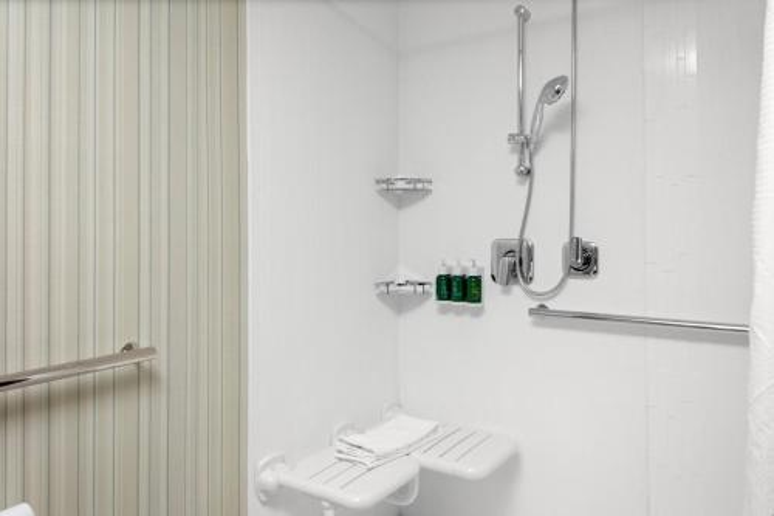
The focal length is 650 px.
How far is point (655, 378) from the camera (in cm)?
207.6
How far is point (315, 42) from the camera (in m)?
2.140
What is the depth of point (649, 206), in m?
2.081
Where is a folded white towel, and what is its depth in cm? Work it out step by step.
Position in the image: (386, 440)
Endpoints: (336, 456), (437, 426)
Apparent size = sqrt((437 - 336)^2 + (456 - 426)^2) = 105 px
Real size ≈ 34.7 cm
Depth = focal length * real size / apparent size = 650 * 34.7 / 105 = 214.8 cm
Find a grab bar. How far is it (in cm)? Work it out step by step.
Position in the image: (638, 319)
Endpoints: (530, 310), (748, 329)
Apparent size = sqrt((748 - 530)^2 + (329 - 310)^2) = 219 px
Real size ≈ 75.7 cm
Depth = focal length * real size / apparent size = 650 * 75.7 / 219 = 224.7 cm
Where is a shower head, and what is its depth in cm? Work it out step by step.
Position in the image: (542, 103)
Endpoints: (530, 149), (559, 76)
Apparent size = sqrt((559 - 530)^2 + (149 - 76)^2) = 79 px
Real size ≈ 25.4 cm
Depth = focal length * real size / apparent size = 650 * 25.4 / 79 = 209.0 cm
